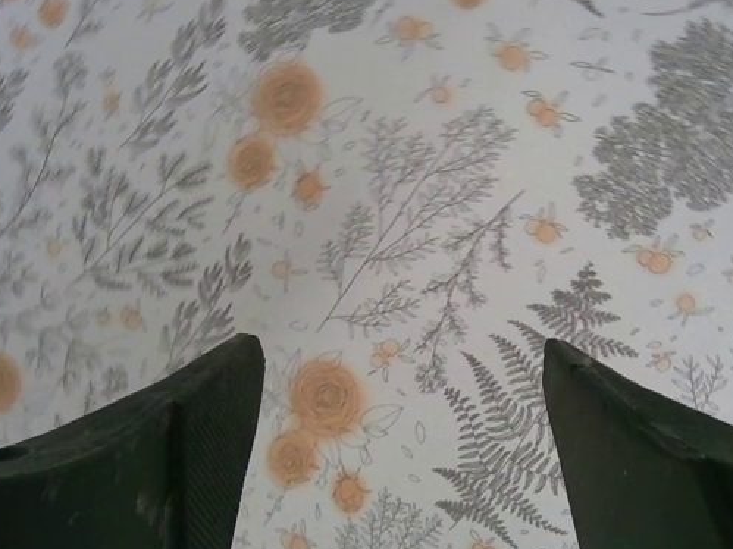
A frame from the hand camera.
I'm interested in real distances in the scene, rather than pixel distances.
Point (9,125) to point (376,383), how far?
Approximately 28.2 cm.
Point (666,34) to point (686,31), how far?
Approximately 1.0 cm.
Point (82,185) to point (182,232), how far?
Approximately 7.3 cm.
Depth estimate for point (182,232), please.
Approximately 34.7 cm.
